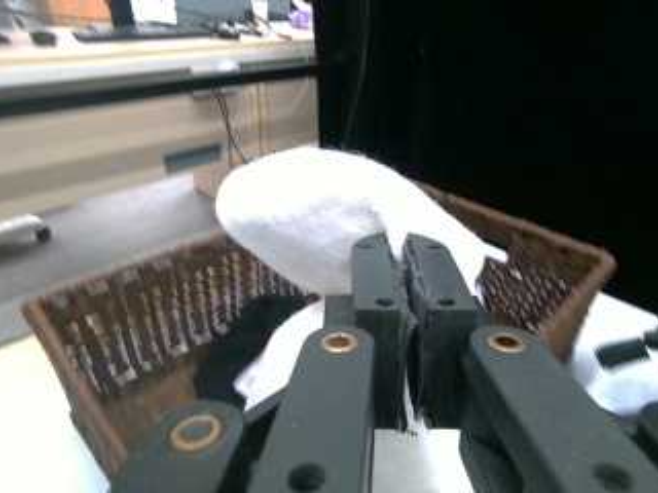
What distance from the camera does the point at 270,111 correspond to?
1738 millimetres

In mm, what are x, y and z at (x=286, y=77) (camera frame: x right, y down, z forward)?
(-133, -544, 1438)

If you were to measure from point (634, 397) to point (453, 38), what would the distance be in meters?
1.195

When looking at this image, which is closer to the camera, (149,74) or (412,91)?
(149,74)

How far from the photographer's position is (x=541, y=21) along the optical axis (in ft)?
3.482

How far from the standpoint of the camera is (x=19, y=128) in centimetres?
123.4

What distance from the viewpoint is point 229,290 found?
0.440m

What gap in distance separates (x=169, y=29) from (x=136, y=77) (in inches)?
14.36

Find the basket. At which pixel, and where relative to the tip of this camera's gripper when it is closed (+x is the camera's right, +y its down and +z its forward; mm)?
(134, 313), offset (-175, 48, 262)

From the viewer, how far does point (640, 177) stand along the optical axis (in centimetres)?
97.6

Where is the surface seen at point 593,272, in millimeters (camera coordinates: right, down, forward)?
(224, 22, 365)

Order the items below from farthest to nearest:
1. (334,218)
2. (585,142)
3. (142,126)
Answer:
(142,126)
(585,142)
(334,218)

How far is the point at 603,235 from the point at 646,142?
0.816ft

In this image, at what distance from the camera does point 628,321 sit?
0.479 m

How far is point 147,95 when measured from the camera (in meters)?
1.147

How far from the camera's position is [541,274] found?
1.409 feet

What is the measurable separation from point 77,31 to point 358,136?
3.058 feet

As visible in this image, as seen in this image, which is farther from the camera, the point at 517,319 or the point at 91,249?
the point at 91,249
